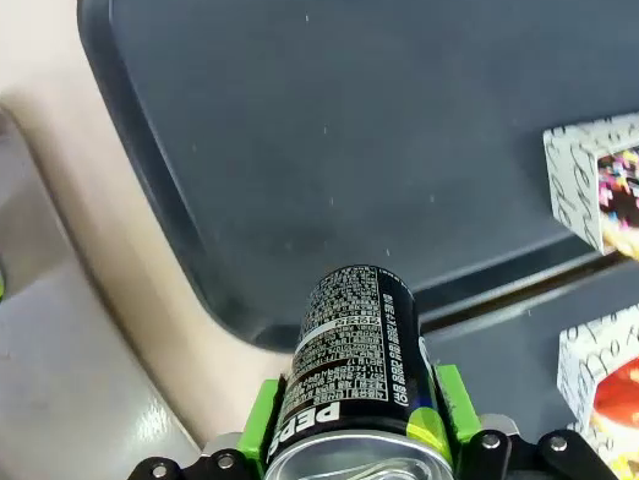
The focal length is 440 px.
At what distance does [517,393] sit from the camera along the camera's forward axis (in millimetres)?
291

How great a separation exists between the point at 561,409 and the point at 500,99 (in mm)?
249

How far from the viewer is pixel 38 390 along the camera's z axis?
11.08 inches

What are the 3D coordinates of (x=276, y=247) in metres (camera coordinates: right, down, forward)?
(-0.024, 0.004, 0.243)

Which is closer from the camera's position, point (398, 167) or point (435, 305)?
point (398, 167)

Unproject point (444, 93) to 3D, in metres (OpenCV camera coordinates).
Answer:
(0.063, -0.075, 0.212)

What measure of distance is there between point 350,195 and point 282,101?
60 millimetres

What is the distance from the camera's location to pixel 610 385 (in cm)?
22.3

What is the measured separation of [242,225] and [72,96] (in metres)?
0.121

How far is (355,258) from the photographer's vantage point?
247mm

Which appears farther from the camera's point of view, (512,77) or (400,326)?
(512,77)

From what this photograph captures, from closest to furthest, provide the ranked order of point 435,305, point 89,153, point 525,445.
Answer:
point 525,445 → point 89,153 → point 435,305

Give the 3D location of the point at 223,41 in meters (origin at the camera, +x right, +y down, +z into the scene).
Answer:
(-0.047, -0.098, 0.200)

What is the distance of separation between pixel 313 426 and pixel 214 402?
0.701 feet

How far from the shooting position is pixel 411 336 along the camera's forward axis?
14.3 cm

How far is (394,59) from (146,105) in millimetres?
128

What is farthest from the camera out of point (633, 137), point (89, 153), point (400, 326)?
point (89, 153)

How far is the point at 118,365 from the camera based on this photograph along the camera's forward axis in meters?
0.272

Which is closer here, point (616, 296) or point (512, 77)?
point (512, 77)

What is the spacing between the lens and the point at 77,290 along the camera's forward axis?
0.250 meters

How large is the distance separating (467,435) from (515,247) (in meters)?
0.172

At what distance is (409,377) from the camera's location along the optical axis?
11.7 centimetres

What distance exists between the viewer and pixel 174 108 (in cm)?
21.2
